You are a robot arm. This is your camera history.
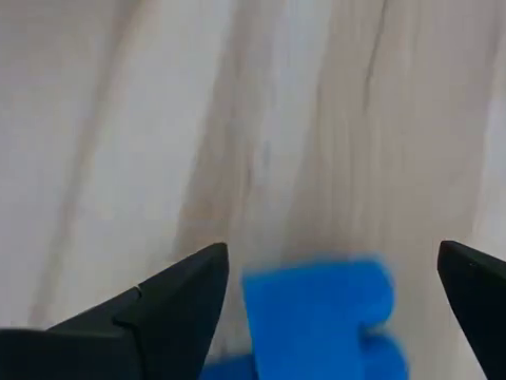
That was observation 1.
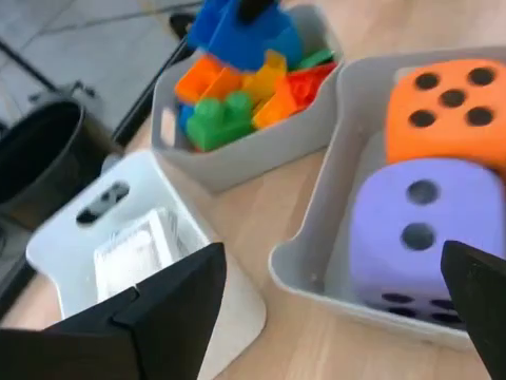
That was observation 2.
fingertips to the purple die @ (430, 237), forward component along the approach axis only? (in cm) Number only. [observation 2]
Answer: 6.0
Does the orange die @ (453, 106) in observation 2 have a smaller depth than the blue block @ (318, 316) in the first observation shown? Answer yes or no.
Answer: No
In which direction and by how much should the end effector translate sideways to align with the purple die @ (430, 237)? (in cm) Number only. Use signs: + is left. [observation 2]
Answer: -5.6
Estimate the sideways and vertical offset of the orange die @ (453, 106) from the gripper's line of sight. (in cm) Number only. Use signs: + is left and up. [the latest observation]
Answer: -8.6, +3.4
